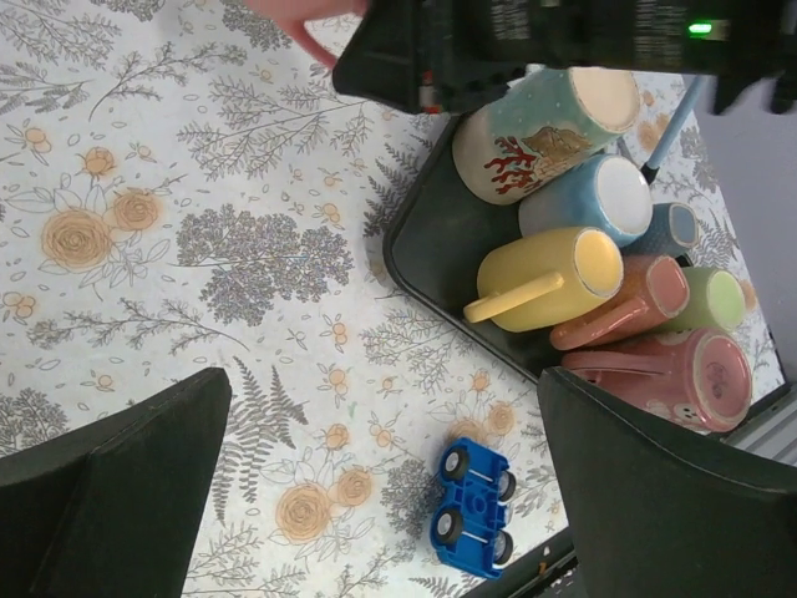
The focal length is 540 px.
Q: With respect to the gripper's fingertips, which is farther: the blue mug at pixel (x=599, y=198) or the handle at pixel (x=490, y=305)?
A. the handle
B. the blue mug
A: B.
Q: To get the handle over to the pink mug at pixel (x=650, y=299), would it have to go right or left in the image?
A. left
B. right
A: B.
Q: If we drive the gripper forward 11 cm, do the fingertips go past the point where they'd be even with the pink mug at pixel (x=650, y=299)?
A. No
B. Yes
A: A.
